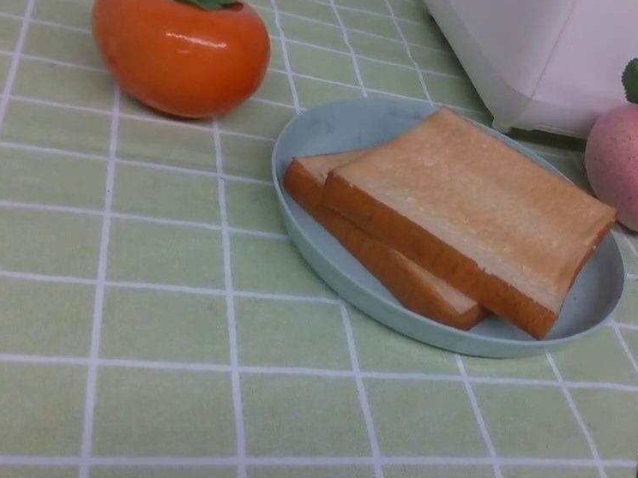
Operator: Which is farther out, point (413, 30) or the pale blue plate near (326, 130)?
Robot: point (413, 30)
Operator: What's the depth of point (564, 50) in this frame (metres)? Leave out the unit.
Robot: 0.438
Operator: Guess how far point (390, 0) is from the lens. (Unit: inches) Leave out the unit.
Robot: 25.4
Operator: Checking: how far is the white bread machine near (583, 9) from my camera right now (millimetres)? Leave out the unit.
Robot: 425
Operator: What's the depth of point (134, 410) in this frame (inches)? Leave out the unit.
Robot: 10.3
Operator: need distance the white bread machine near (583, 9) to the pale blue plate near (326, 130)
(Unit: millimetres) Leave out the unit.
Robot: 162
